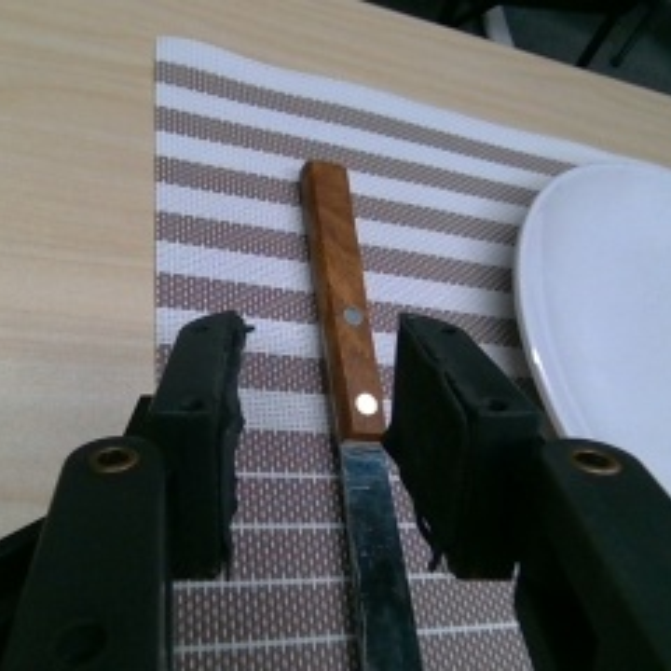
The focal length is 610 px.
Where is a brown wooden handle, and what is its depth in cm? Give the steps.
Pixel: (336, 261)
Endpoints: (319, 305), (364, 298)
Size in pixels = √((364 − 319)² + (305 − 298)²) = 46 px
Real size ≈ 1.3 cm
Distance from the camera = focal length × real size ÷ size in pixels = 610 × 1.3 ÷ 46 = 17.2 cm
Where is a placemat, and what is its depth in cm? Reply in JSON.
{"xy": [451, 171], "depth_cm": 24.1}
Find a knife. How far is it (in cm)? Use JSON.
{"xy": [384, 622], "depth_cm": 13.8}
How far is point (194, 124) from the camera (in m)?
0.20
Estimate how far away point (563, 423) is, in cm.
16.9
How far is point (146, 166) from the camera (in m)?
0.19
